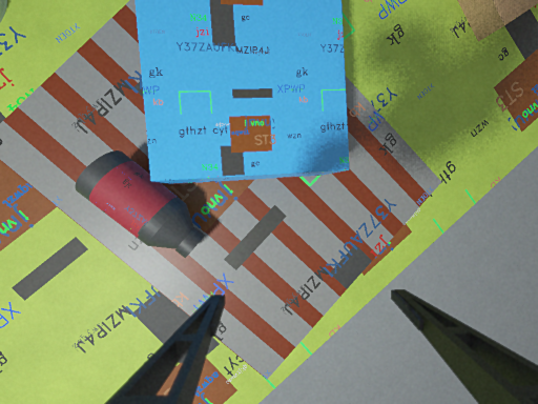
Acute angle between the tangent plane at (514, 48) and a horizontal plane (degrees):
0
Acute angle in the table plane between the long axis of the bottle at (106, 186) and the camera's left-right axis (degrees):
41
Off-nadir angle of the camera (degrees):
8
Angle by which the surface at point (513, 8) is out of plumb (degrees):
90
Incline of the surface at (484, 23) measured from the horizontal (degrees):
90
